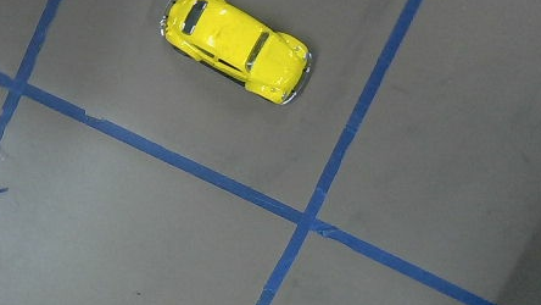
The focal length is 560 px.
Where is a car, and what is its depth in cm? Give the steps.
Position in the image: (204, 27)
Opposite edges: (167, 6), (305, 82)
Apparent span = sqrt((305 - 167)**2 + (82 - 6)**2) = 158 px
Real span ~ 11.7 cm
Distance from the camera = focal length * real span / apparent span = 560 * 11.7 / 158 = 41.5 cm
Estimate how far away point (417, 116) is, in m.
0.431
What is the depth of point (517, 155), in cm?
43.2
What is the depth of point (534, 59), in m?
0.423
